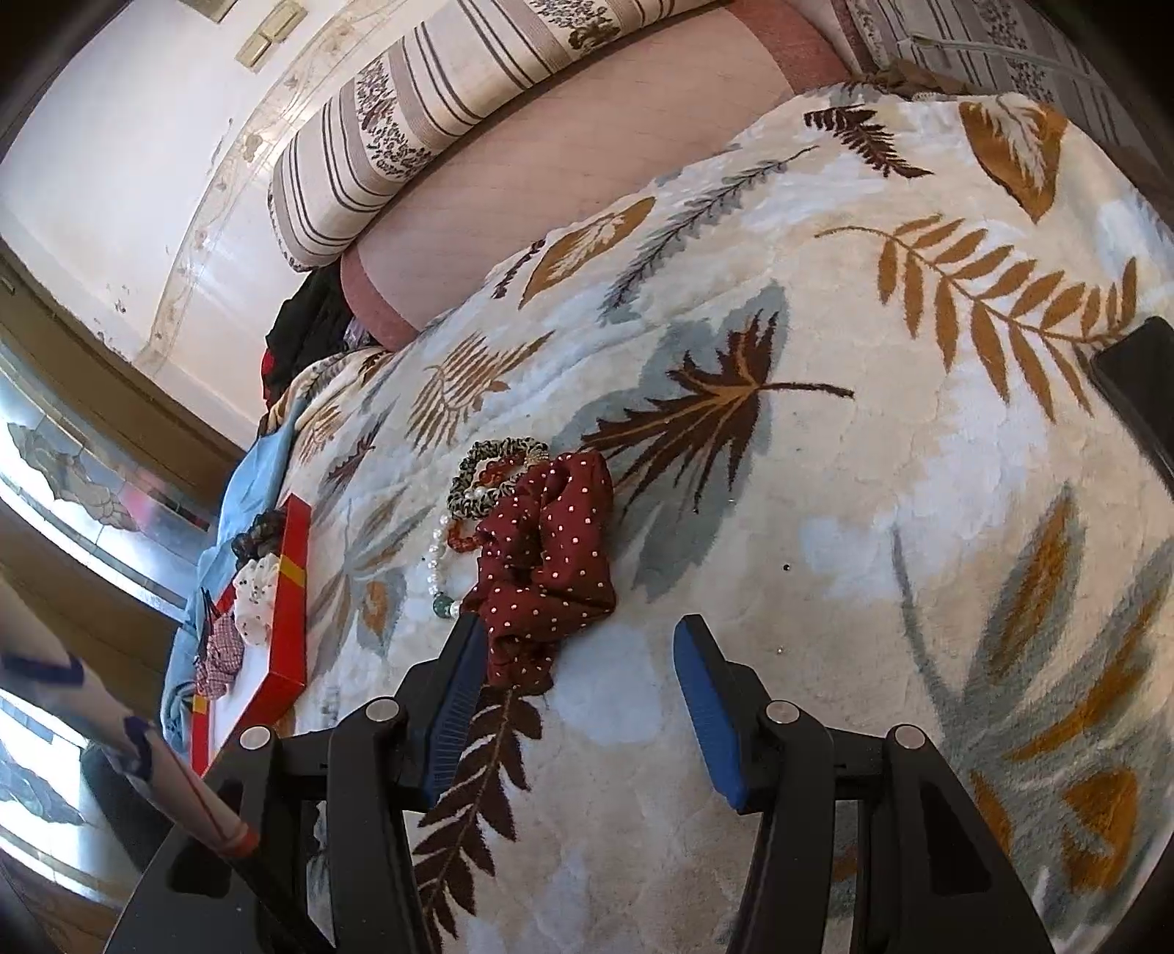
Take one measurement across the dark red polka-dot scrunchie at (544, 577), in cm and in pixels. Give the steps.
Real size ≈ 9.1 cm
Edge pixels: (534, 465), (541, 692)
Size in pixels = sqrt((541 - 534)^2 + (692 - 465)^2) = 227 px
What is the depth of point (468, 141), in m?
0.410
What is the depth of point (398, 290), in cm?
56.3
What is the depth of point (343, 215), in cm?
44.6
